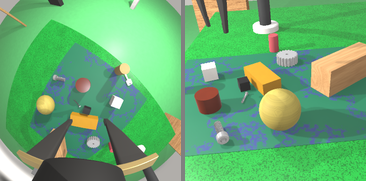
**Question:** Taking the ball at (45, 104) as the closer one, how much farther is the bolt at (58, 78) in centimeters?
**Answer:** 3.4 centimeters

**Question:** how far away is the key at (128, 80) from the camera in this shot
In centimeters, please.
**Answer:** 24.9 centimeters

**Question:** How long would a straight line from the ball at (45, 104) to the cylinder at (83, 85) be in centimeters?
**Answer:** 13.0 centimeters

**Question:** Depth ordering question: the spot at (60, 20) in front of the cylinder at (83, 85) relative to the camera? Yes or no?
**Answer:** No

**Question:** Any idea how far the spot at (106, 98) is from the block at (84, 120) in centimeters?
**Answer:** 10.5 centimeters

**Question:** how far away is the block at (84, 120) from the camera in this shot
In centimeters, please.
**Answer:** 24.9 centimeters

